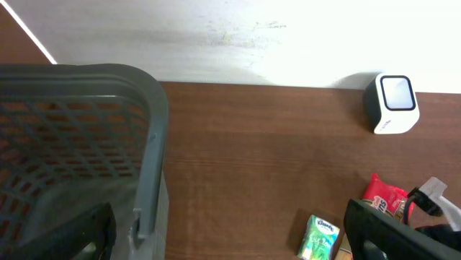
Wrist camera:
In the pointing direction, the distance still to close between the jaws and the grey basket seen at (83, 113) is 189 millimeters.
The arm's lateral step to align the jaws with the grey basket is 177 millimeters left.
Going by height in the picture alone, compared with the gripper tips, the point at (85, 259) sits lower.
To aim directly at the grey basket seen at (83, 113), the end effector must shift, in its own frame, down.
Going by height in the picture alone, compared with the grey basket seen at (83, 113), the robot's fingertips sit lower.
